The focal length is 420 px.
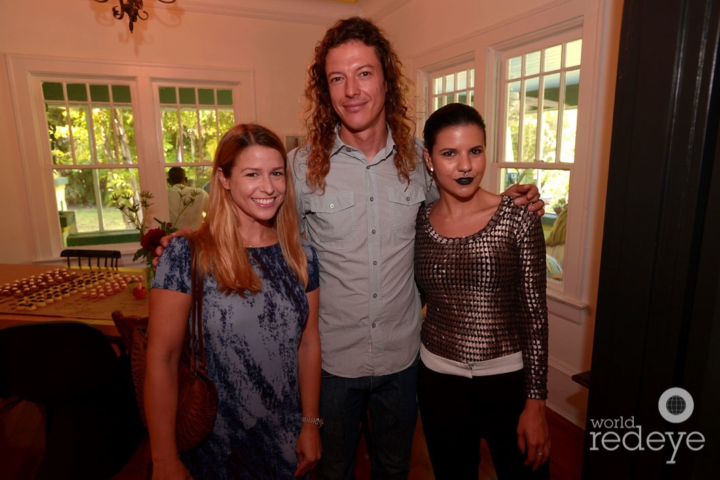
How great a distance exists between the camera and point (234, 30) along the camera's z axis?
4613mm

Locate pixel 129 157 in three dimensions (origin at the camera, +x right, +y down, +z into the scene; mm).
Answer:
(-2551, -917, 4594)

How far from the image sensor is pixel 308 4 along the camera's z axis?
15.7 feet

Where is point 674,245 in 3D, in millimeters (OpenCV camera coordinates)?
(519, 9, 687)

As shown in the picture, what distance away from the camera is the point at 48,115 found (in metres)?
4.23

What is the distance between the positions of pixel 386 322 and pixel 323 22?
4626 millimetres

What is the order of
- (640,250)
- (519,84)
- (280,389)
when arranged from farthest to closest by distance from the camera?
1. (519,84)
2. (280,389)
3. (640,250)

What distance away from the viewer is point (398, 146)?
1.51 meters

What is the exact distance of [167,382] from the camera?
115 centimetres

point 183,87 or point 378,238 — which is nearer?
point 378,238

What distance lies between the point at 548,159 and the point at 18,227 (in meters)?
4.91

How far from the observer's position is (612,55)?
223 centimetres

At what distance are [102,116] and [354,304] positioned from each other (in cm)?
433

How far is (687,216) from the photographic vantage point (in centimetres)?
67

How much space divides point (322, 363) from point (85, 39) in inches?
173

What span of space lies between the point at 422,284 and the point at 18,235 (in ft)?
15.0

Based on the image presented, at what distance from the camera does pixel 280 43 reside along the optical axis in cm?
486

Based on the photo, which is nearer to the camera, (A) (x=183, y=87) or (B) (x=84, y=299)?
(B) (x=84, y=299)

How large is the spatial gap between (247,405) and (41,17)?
4.58 m

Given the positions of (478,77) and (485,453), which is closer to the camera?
(485,453)

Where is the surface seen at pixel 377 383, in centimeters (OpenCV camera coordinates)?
(6, 50, 144)

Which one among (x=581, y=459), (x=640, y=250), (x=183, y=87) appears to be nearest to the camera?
(x=640, y=250)

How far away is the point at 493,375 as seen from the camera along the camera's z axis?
1243 millimetres
